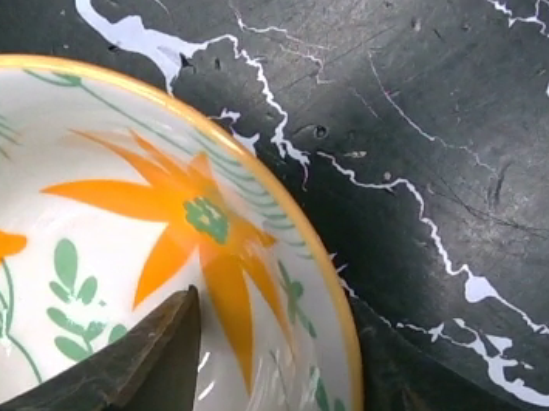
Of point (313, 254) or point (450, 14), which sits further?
point (450, 14)

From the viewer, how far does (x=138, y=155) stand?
0.125m

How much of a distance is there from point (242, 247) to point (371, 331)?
35mm

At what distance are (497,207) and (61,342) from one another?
0.376 ft

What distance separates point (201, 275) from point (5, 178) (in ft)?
0.163

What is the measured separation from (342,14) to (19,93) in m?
0.076

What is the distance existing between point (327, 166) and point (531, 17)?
0.057m

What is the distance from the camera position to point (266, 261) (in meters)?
0.122

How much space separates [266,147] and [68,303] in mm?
64

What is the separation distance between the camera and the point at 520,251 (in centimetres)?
14.8

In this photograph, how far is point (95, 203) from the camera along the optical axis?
0.474 ft

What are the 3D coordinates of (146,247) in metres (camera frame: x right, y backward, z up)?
(-0.031, -0.147, -0.010)

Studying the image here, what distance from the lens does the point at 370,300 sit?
154mm

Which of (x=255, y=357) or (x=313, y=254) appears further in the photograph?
(x=255, y=357)

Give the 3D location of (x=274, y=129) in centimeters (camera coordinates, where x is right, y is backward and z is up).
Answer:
(0.0, -15.0, 1.9)

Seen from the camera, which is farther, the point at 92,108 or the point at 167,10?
the point at 167,10

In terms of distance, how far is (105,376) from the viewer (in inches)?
3.62

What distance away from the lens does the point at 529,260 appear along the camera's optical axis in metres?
0.148

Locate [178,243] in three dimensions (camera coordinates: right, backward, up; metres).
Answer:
(-0.023, -0.145, -0.009)

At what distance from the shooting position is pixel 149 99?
0.097 m

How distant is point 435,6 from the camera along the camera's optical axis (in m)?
0.141
